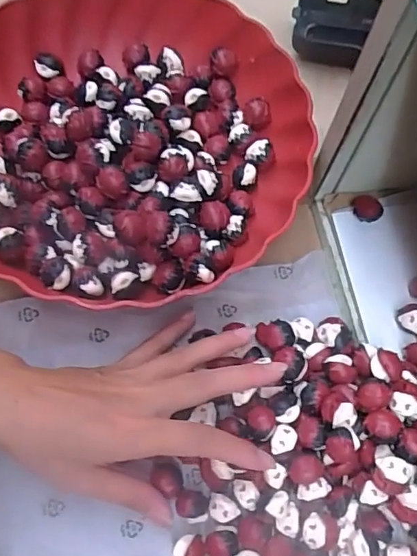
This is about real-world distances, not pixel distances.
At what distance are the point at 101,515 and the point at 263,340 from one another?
0.139 metres

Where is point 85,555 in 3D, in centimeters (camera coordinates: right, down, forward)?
(-6.9, 15.6, 27.9)

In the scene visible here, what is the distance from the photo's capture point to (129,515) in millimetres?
287

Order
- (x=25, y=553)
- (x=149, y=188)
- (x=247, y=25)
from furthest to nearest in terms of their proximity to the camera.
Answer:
(x=247, y=25) > (x=149, y=188) > (x=25, y=553)

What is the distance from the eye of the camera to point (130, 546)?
11.11 inches

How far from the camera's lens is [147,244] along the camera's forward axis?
1.041 ft

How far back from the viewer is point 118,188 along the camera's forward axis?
1.060 ft

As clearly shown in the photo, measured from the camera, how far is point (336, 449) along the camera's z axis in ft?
0.887

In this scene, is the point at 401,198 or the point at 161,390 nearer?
the point at 161,390

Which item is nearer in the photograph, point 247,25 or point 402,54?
point 402,54

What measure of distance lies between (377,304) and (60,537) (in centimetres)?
24.8

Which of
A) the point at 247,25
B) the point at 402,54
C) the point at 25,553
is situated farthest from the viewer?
the point at 247,25

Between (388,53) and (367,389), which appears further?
(367,389)

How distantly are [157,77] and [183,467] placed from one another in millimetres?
276

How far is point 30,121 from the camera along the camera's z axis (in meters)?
0.374

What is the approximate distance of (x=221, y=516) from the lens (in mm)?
278

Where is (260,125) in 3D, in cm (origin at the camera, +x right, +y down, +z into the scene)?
(3.7, -10.8, 38.5)

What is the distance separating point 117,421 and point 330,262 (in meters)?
0.183

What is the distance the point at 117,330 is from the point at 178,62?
0.682 ft

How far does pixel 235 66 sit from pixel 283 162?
0.084 m

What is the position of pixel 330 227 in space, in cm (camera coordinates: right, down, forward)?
(8.4, -3.4, 36.3)

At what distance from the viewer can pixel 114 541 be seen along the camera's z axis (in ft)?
0.927

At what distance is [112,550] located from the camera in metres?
0.281
